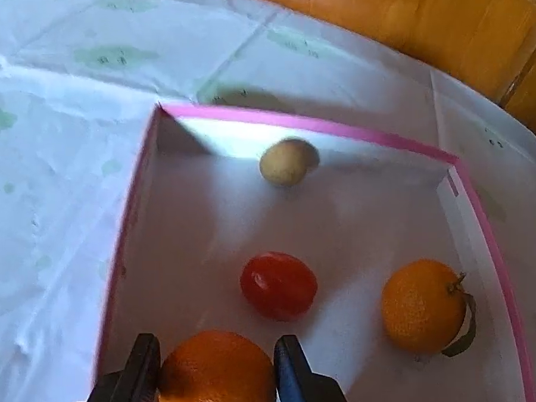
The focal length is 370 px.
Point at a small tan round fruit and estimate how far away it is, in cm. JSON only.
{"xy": [284, 161], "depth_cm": 18.0}
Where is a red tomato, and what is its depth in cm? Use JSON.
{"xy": [279, 285], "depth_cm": 13.8}
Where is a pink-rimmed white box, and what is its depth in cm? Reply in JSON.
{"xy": [494, 249], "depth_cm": 15.7}
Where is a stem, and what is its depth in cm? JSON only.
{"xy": [456, 284], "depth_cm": 12.8}
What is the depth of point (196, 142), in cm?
19.3
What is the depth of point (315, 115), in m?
0.235
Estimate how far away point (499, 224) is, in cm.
21.2
